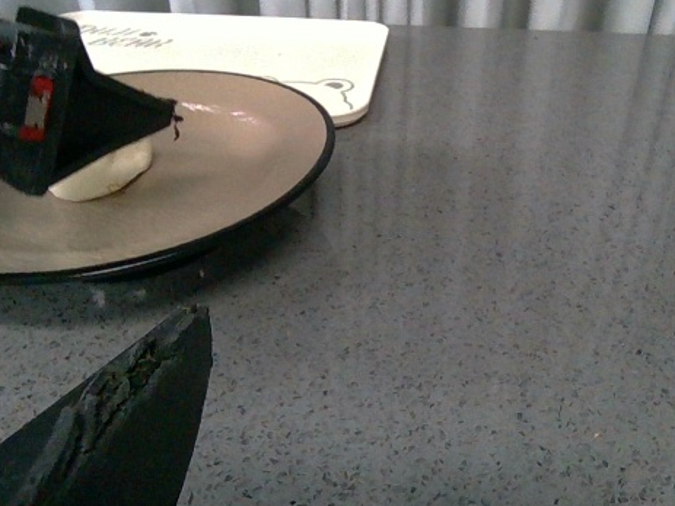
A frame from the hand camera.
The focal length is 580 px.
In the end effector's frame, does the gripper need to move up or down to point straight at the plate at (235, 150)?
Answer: Down
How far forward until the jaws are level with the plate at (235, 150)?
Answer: 24.0 cm
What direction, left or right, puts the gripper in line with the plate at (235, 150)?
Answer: Left
